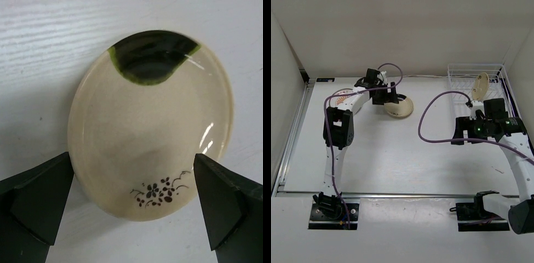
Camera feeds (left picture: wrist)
| the cream plate near (x=150, y=120) camera distance | 19 cm |
| the spot at pixel (x=177, y=244) camera distance | 24 cm |
| the table near (x=19, y=66) camera distance | 15 cm |
| the spot at pixel (x=251, y=51) camera distance | 22 cm |
| the spot at pixel (x=148, y=112) camera distance | 19 cm |
